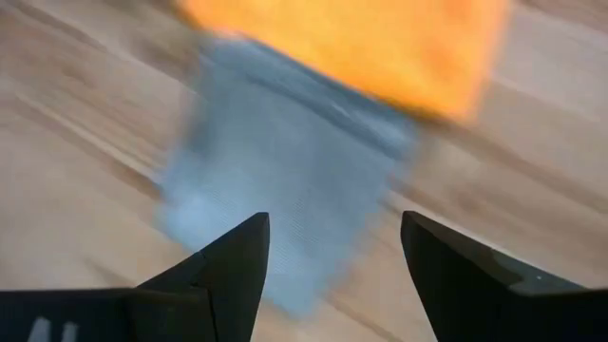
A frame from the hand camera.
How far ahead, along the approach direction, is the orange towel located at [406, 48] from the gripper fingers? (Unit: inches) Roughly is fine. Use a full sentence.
Along the gripper's pointing direction, the orange towel located at [406, 48] lies ahead of the fingertips by 4 in.

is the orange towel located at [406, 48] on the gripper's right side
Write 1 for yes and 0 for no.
1

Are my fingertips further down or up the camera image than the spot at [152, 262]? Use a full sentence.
In the camera image, the fingertips appear further up.

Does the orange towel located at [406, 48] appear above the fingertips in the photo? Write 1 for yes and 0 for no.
1.

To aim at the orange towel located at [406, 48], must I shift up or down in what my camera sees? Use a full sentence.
Pointing the TCP at the orange towel located at [406, 48] means moving it in the image up.

